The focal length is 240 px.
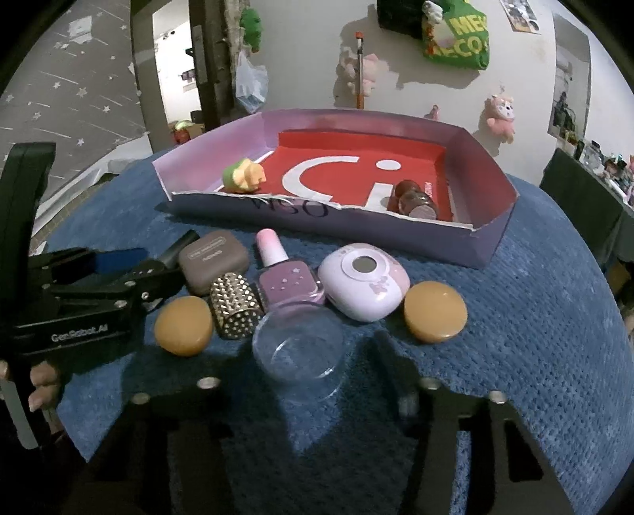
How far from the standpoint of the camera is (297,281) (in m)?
0.14

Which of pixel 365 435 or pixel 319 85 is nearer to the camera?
pixel 365 435

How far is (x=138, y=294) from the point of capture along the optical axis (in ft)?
0.39

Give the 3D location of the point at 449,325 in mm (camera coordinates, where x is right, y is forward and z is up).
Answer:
(69, 112, -26)

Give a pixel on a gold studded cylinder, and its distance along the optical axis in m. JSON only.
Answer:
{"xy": [236, 305], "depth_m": 0.120}

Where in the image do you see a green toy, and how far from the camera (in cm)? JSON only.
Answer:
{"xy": [242, 176], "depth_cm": 22.7}

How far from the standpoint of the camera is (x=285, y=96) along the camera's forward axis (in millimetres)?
1148

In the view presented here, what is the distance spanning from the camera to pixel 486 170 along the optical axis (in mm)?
163

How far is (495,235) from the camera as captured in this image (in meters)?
0.13

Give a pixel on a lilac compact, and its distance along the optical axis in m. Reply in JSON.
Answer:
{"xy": [363, 279], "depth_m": 0.127}

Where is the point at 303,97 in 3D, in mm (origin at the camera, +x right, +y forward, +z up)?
(-80, 1126, 1025)

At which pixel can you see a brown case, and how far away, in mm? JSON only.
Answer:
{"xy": [214, 260], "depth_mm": 153}

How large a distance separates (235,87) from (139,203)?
2.622ft

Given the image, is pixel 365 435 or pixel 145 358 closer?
pixel 365 435

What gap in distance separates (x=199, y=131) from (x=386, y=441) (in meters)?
4.58

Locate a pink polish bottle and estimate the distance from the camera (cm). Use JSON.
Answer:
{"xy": [283, 277], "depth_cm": 13.8}

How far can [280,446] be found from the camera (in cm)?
9.0

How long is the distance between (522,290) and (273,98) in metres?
1.56

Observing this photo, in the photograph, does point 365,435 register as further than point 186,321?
No

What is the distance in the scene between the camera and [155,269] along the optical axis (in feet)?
0.47

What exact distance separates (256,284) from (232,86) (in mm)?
1041

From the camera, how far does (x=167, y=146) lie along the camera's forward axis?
1.85 m

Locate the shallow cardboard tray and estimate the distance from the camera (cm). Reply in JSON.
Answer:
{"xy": [487, 242], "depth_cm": 13.6}
